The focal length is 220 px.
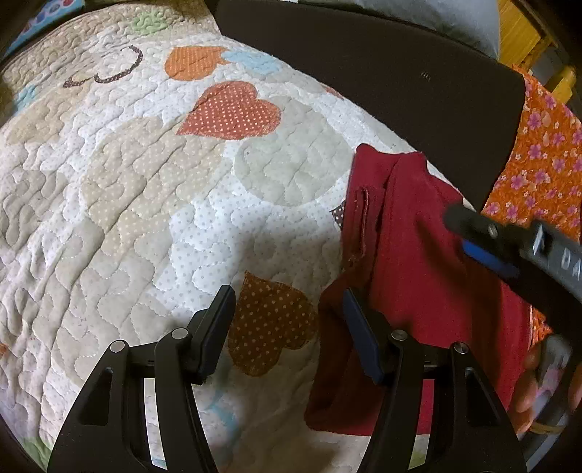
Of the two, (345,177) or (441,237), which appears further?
(345,177)

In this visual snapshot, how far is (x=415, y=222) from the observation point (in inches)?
5.72

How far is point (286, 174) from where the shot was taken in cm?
17.0

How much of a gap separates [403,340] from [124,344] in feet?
0.35

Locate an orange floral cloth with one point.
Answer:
(546,153)

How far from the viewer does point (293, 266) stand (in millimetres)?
149

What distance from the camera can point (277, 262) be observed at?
14.6 cm

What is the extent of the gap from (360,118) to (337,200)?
0.15m

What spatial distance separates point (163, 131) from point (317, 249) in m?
0.15

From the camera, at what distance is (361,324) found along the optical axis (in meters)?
0.09

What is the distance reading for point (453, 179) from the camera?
309 mm

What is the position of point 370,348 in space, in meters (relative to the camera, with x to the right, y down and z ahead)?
(0.030, 0.040, 0.072)

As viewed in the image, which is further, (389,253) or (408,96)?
(408,96)

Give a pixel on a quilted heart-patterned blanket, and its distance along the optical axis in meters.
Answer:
(146, 204), 0.124 meters

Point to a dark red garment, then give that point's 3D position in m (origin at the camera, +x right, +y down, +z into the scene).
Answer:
(418, 277), at (0.085, 0.025, 0.127)

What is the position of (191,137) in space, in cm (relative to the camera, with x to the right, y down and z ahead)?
(-7.6, -7.9, 15.2)

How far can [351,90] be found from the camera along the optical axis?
28.5cm

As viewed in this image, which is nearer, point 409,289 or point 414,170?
point 409,289

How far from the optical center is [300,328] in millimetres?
136
